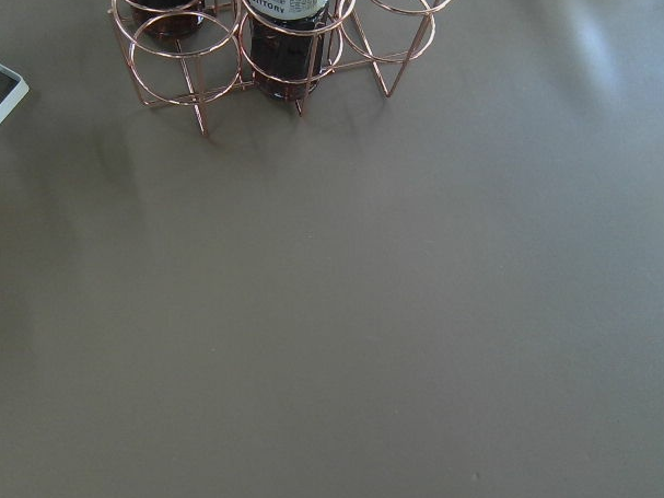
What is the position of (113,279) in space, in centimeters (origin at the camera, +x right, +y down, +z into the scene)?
(-17.4, 2.4, 40.4)

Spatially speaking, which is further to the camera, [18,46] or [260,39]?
[18,46]

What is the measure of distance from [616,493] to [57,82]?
0.590 m

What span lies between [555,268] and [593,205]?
3.23 inches

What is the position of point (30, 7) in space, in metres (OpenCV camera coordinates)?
(-0.273, -0.218, 0.457)

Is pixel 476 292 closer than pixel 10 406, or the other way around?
pixel 10 406

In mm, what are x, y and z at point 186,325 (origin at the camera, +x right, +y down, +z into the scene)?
(-116, 61, 404)

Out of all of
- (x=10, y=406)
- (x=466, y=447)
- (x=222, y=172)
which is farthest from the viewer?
(x=222, y=172)

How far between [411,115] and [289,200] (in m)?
0.149

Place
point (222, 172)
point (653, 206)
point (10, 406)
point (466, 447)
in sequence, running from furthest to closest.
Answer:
point (653, 206)
point (222, 172)
point (466, 447)
point (10, 406)

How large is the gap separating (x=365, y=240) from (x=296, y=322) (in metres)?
0.094

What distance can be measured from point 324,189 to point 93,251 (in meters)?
0.198

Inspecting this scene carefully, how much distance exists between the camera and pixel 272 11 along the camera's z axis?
1.171ft

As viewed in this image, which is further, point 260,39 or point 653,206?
point 653,206

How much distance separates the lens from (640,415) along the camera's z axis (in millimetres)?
444

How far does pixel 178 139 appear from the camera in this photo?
17.55 inches

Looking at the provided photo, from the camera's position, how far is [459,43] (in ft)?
1.716

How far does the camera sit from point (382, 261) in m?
0.445

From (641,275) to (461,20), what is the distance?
311 mm

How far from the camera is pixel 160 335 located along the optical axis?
399 millimetres

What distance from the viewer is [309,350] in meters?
0.414

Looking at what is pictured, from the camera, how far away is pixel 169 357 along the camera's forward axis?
39.5 centimetres

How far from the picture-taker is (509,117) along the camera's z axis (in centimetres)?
50.8
